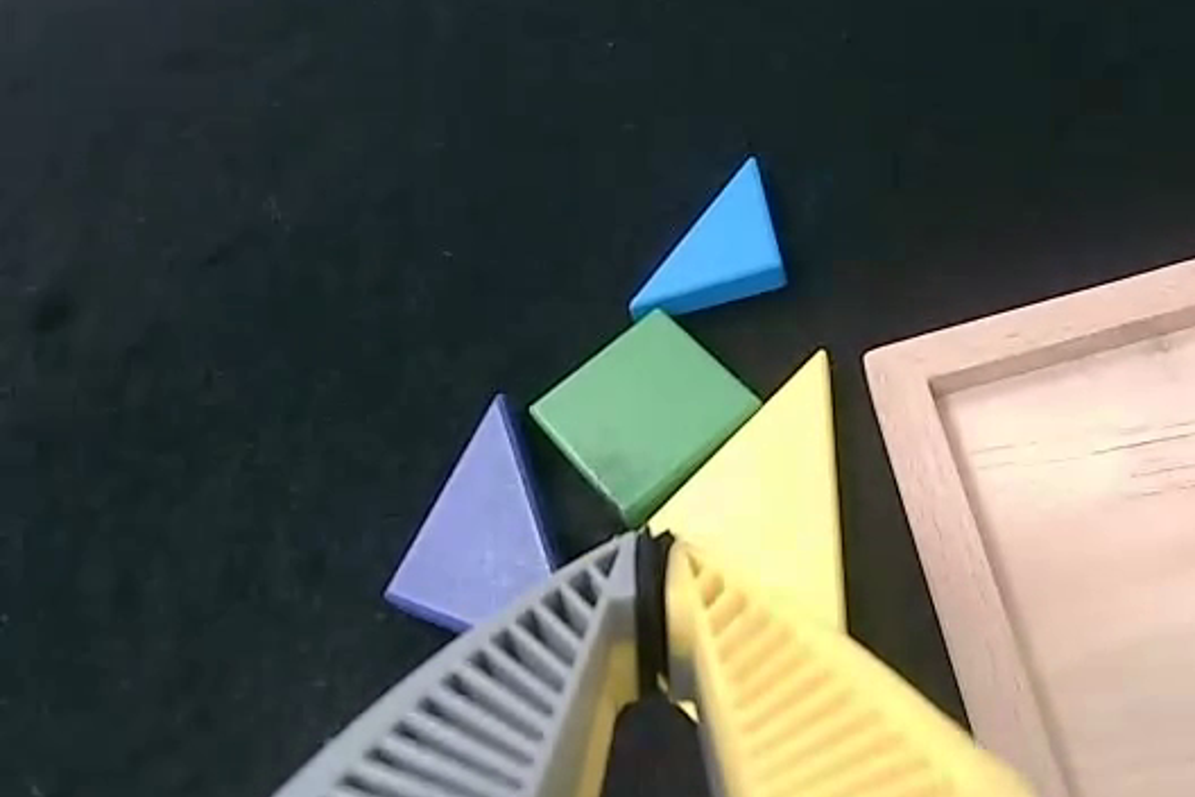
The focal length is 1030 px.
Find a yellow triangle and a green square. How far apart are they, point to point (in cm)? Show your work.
Yellow triangle: pixel (770, 499), depth: about 18.7 cm
Green square: pixel (646, 415), depth: about 20.0 cm
Offset across the image: about 2.8 cm
Depth offset = 20.0 - 18.7 = 1.3 cm
Distance = sqrt(offset across the image^2 + depth offset^2) = sqrt(2.8^2 + 1.3^2) = 3.1 cm
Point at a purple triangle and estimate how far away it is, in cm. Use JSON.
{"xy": [480, 530], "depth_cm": 19.7}
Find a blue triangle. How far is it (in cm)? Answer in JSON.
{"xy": [718, 252], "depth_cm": 22.0}
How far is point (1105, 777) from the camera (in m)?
0.158
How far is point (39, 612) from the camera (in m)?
0.220
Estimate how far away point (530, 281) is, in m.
0.236
